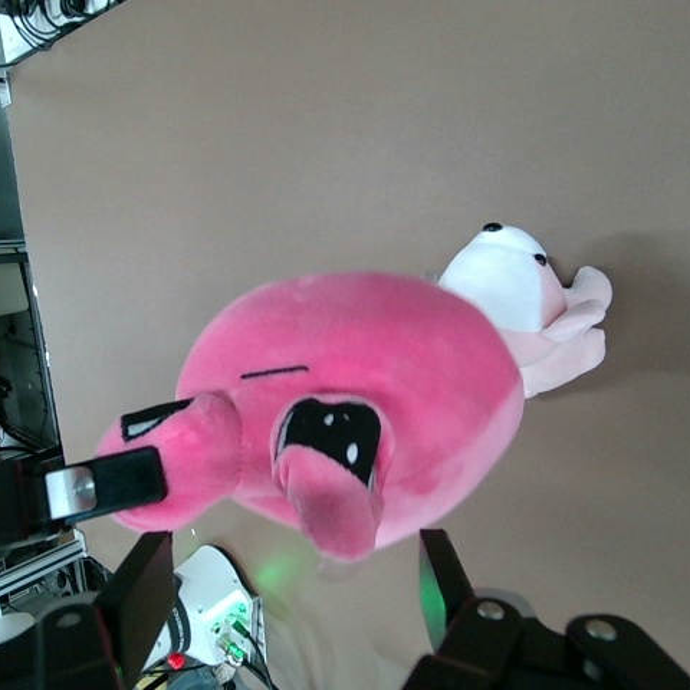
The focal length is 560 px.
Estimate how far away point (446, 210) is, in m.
0.590
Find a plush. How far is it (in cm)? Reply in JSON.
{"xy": [348, 403], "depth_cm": 18.0}
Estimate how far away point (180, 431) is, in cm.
18.9
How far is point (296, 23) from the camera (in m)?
0.671
